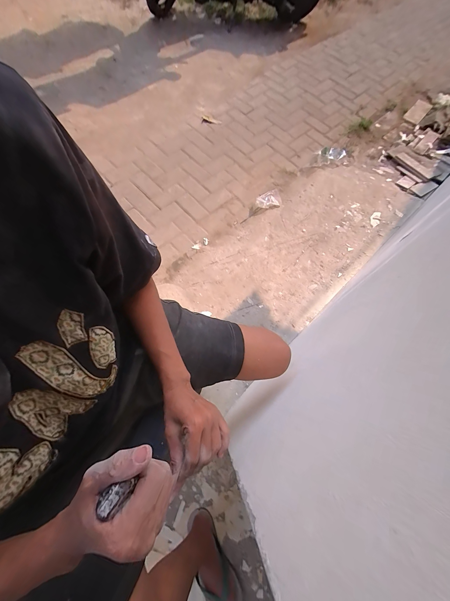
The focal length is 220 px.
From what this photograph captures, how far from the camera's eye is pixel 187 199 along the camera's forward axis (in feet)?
4.553

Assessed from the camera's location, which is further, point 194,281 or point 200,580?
point 194,281

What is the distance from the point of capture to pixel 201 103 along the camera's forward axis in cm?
172.4

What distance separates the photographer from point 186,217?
1.339 metres

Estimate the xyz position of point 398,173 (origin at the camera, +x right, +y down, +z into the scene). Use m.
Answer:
(1.225, -0.895, 1.581)

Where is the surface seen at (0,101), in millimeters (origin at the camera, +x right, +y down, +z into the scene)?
(-136, -121, 136)

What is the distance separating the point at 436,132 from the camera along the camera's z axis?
1663 mm

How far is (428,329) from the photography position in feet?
3.157

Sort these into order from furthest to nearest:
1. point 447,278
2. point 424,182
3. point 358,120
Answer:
1. point 358,120
2. point 424,182
3. point 447,278

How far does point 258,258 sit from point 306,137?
1198 millimetres

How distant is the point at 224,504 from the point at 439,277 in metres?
1.164

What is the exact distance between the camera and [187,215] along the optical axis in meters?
1.340

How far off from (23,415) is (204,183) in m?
1.509

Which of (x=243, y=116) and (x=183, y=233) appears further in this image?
(x=243, y=116)

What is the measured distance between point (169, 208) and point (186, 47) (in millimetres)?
1694

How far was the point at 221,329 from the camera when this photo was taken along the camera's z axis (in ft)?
1.506

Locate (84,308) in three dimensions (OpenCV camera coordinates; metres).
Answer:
(-0.147, 0.008, 0.233)

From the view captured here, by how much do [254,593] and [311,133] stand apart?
2.410 meters

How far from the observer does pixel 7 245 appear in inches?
6.44

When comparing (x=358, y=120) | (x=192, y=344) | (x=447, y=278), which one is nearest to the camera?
(x=192, y=344)

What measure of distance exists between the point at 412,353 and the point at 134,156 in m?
1.878

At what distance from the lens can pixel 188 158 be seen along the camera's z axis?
1.535 metres

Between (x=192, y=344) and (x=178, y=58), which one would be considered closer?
(x=192, y=344)
